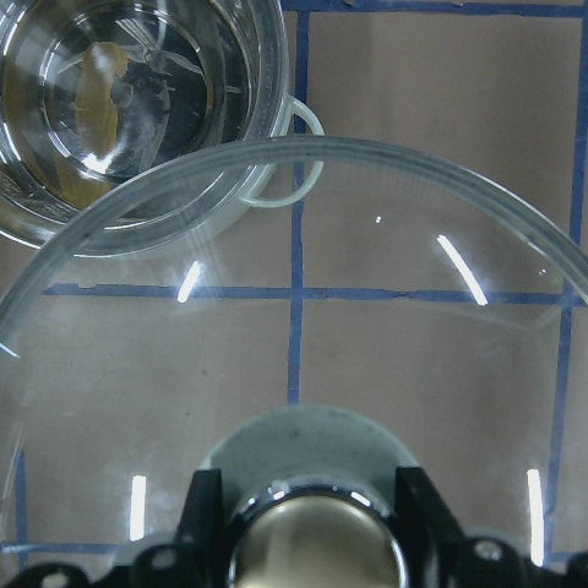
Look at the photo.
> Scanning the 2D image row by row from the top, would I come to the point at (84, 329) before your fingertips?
yes
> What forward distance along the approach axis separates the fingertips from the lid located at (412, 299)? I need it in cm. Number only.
33.7
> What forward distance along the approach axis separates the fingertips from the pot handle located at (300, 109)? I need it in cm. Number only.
21.9
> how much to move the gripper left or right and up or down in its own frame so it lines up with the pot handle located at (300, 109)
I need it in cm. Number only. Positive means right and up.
[+0.9, +15.1]
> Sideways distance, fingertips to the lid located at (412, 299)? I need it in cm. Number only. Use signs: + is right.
+11.3
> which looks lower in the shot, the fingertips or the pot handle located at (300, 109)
the fingertips
